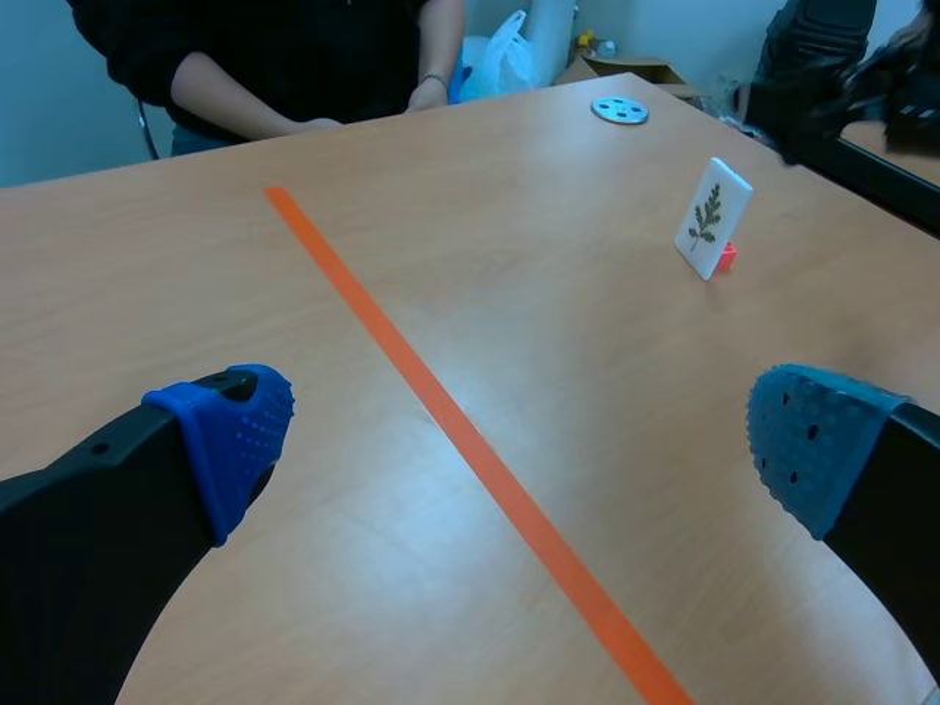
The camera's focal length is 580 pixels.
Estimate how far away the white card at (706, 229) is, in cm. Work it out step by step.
True span: about 9.0 cm
Opposite edges: (690, 264), (734, 171)
Apparent span = sqrt((734 - 690)^2 + (264 - 171)^2) = 103 px
Depth = focal length * true span / apparent span = 580 * 9.0 / 103 = 50.7 cm
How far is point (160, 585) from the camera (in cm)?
8.1
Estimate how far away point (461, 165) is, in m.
0.585
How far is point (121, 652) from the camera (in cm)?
7.3
